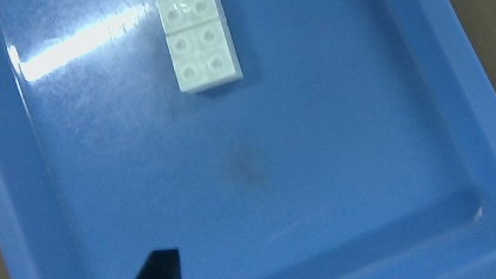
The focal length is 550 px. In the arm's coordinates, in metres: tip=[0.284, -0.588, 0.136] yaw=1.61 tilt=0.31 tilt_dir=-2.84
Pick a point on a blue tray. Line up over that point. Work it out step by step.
Blue tray: pixel (342, 192)
Going straight down, the gripper lands at: (349, 215)
Offset right in the image ≈ -0.004 m
Offset up in the image ≈ 0.012 m
Image right, in the arm's axes = (cos(yaw), sin(yaw)) = (cos(1.61), sin(1.61)) = (-0.039, 0.999)
Image up, in the arm's axes = (-sin(yaw), cos(yaw)) = (-0.999, -0.039)
Move = offset right × image right + offset up × image up = -0.004 × (-0.039, 0.999) + 0.012 × (-0.999, -0.039) = (-0.012, -0.004) m
New position = tip + move = (0.284, -0.588) + (-0.012, -0.004) = (0.272, -0.592) m
Distance to move = √((-0.012)² + (-0.004)²) = 0.013 m
Already lined up (within 0.02 m)? 0.013 < 0.02, so yes
